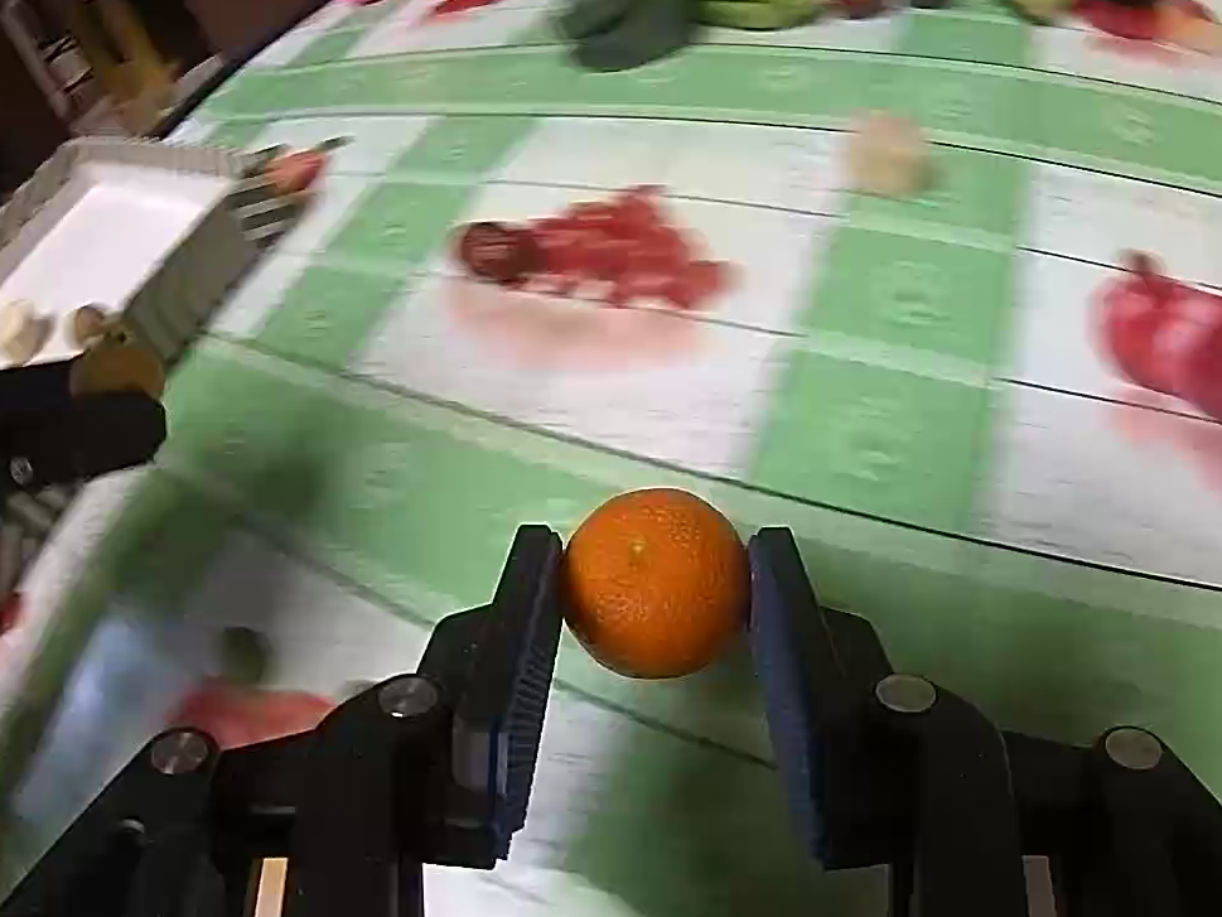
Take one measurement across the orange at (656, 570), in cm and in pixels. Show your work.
Real size ≈ 2.9 cm
Edges: (656, 488), (656, 679)
Size in pixels = 679 - 488 = 191 px
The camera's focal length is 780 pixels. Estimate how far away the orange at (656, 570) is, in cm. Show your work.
Distance = focal length × real size / size in pixels = 780 × 2.9 / 191 = 11.8 cm
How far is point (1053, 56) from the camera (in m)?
0.271
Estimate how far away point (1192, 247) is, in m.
0.194
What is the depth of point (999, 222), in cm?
21.8
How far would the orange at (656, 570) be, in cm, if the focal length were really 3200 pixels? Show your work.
Distance = focal length × real size / size in pixels = 3200 × 2.9 / 191 = 48.6 cm
